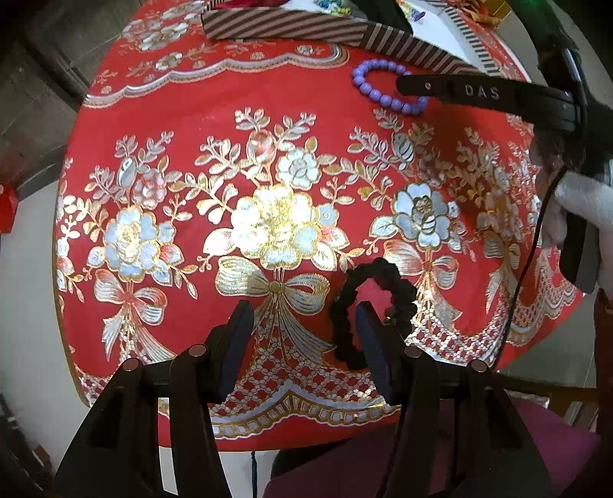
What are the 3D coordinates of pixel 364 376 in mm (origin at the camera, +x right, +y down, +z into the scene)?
(41, 85, 139)

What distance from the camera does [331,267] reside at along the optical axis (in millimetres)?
142

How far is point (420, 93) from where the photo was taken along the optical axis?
0.425 ft

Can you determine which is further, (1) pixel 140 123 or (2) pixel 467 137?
(2) pixel 467 137

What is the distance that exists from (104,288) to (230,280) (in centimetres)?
10.1

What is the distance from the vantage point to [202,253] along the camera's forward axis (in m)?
0.135

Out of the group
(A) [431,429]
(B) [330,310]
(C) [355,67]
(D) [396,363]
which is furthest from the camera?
(C) [355,67]

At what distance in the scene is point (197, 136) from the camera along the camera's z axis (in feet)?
0.457

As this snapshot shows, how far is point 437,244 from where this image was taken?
0.152 meters

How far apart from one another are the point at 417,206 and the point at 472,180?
0.244 ft

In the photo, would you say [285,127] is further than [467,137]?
No

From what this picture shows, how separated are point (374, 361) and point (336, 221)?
8.8cm

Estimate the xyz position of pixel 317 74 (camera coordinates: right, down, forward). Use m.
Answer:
(0.011, -0.143, 0.153)

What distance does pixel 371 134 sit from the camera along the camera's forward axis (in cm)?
15.2

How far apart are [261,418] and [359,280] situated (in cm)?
11.4

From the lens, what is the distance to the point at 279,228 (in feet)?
0.463

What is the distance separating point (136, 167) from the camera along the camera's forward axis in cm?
13.3

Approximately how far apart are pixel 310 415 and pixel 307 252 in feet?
0.365

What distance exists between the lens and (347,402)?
0.135 m

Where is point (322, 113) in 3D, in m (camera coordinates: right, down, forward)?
(0.014, -0.099, 0.150)

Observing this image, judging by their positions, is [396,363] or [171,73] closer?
[396,363]

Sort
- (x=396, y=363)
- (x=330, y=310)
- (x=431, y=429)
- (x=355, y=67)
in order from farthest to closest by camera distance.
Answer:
(x=355, y=67)
(x=330, y=310)
(x=396, y=363)
(x=431, y=429)

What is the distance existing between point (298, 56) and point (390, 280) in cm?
19.5
